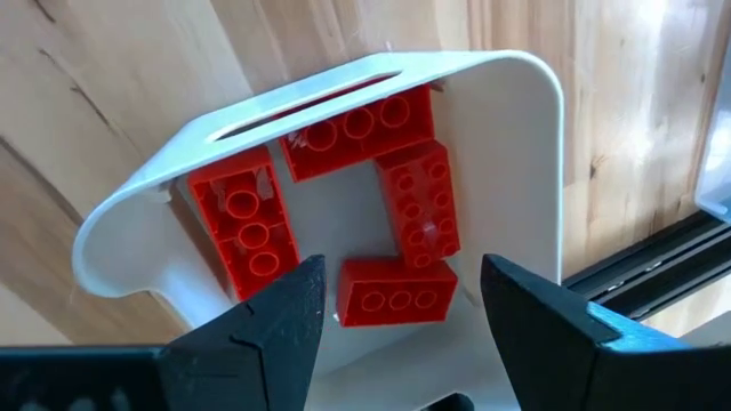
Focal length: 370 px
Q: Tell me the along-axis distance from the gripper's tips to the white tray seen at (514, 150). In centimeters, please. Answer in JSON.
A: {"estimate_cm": 4.3}
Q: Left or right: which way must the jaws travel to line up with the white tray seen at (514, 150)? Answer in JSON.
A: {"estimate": "right"}
